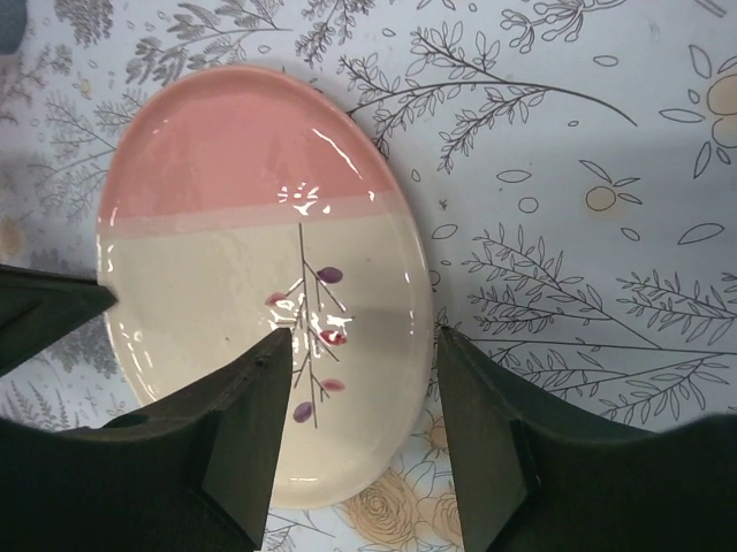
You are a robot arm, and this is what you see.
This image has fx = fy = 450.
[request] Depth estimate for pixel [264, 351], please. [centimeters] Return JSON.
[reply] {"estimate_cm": 12.1}
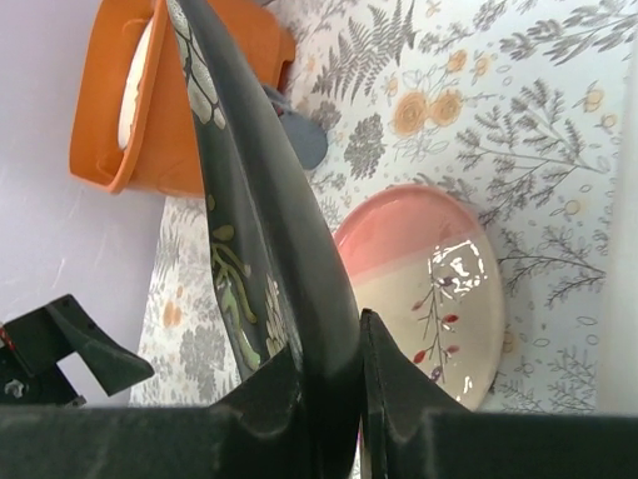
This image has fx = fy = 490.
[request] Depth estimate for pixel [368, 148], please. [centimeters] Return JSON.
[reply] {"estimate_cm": 46.6}
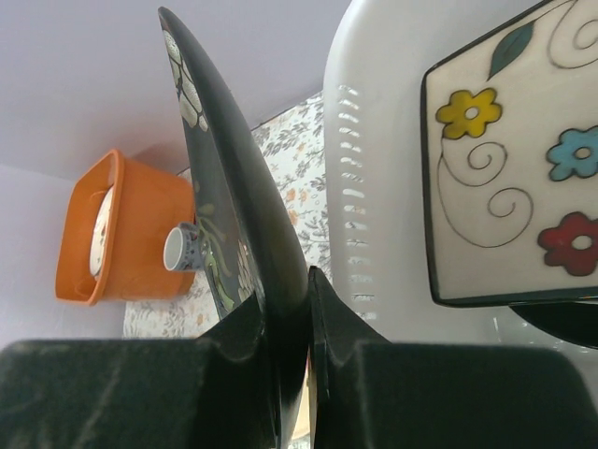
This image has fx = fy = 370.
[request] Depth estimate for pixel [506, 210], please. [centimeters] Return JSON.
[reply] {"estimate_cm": 23.1}
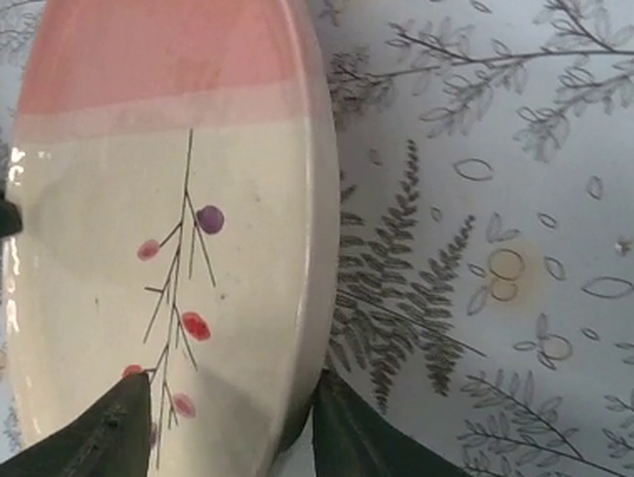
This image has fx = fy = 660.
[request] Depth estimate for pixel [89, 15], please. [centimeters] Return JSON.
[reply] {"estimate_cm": 23.4}
